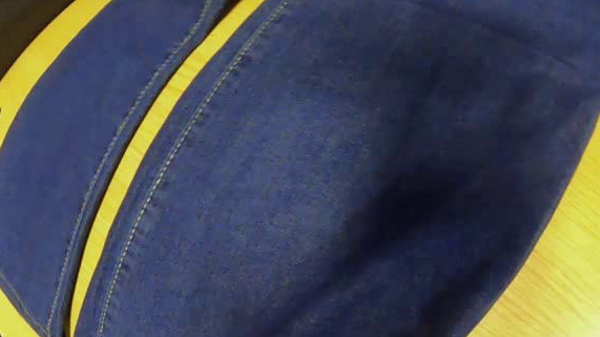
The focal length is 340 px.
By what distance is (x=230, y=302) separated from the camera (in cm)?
13.4

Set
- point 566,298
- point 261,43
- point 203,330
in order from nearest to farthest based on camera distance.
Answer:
point 566,298 → point 203,330 → point 261,43

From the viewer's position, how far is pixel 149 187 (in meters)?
0.162

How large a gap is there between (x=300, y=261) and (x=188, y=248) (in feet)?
0.179

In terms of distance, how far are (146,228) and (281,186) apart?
0.075 metres

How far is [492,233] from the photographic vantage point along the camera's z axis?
11.3 cm

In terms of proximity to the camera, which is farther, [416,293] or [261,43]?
[261,43]

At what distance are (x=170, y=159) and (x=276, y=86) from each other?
0.211ft

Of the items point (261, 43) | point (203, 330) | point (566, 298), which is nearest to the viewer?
point (566, 298)

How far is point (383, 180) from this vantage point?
132mm

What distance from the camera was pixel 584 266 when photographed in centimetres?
10.0

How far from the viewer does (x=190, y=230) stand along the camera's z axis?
149 millimetres

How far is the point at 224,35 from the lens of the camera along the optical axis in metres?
0.189

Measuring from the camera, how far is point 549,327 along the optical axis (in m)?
0.097

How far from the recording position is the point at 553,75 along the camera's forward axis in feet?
0.408

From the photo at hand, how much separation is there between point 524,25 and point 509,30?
1.2cm

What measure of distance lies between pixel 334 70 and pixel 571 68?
11.7 cm

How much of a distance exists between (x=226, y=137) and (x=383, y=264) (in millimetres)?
96

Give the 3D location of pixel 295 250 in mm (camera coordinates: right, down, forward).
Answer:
(-2, 37, 133)

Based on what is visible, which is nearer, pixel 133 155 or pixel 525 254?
pixel 525 254

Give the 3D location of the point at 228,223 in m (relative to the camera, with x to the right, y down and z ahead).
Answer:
(-0.032, 0.026, 0.144)

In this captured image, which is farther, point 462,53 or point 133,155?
point 133,155

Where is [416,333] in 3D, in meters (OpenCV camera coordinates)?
(0.044, 0.072, 0.109)
